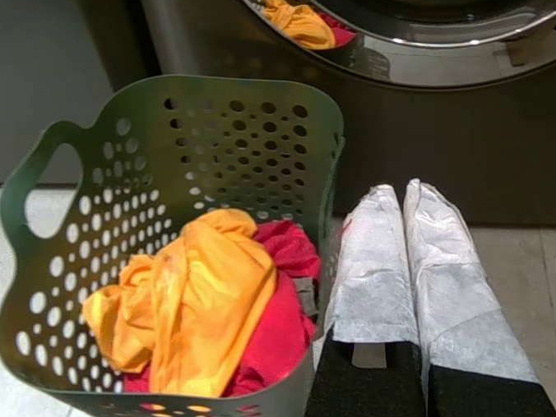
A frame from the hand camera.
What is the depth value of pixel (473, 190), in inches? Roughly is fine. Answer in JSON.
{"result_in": 31}
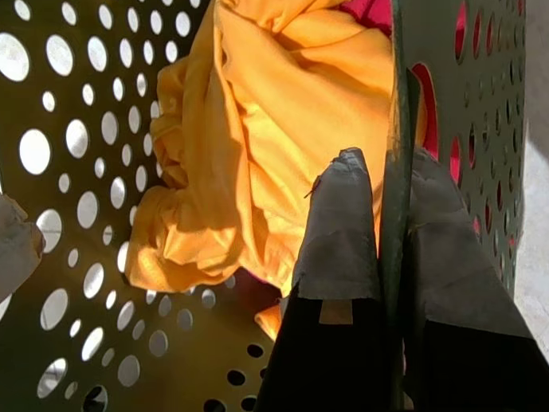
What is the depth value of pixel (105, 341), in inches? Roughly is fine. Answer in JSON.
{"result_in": 10}
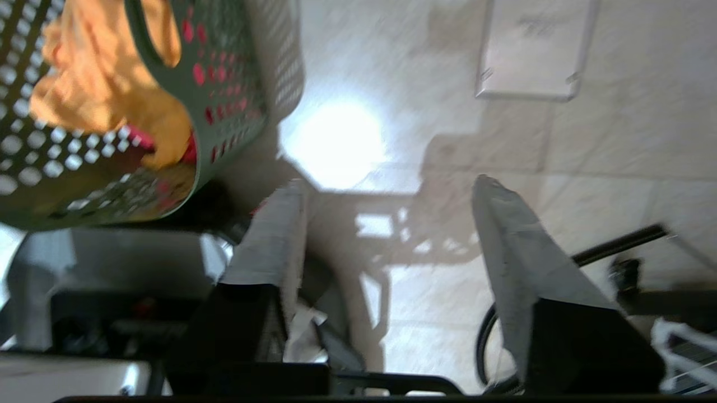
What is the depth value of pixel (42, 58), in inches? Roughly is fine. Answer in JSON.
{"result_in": 19}
